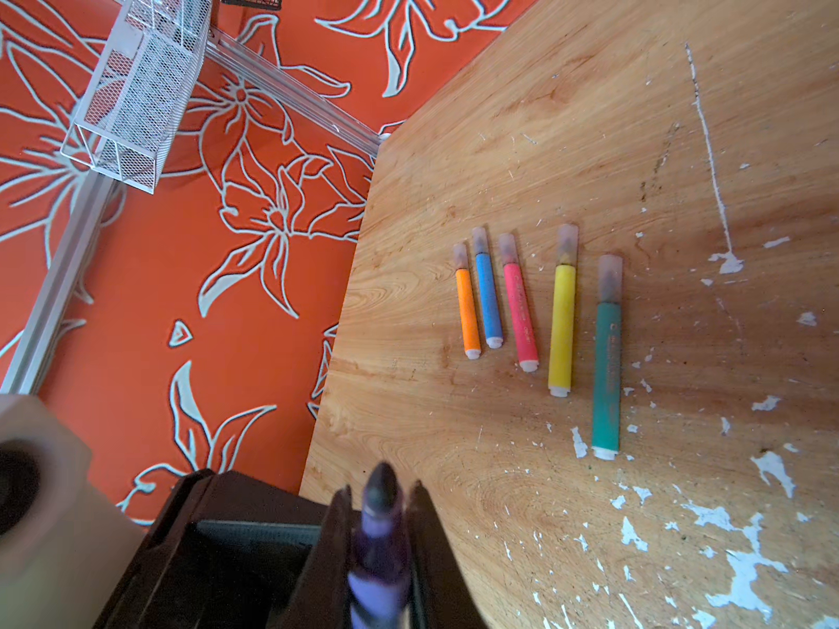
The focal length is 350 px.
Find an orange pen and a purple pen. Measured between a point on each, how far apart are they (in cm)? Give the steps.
Orange pen: at (468, 313), depth ≈ 37.1 cm
Purple pen: at (380, 551), depth ≈ 6.9 cm
Offset across the image ≈ 9.9 cm
Depth offset = 37.1 - 6.9 = 30.2 cm
Total distance = √(offset across the image² + depth offset²) = √(9.9² + 30.2²) = 31.8 cm
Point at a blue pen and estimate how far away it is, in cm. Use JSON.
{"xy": [485, 273], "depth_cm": 36.7}
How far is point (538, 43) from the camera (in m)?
0.414
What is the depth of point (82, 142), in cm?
54.1
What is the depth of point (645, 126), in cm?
27.7
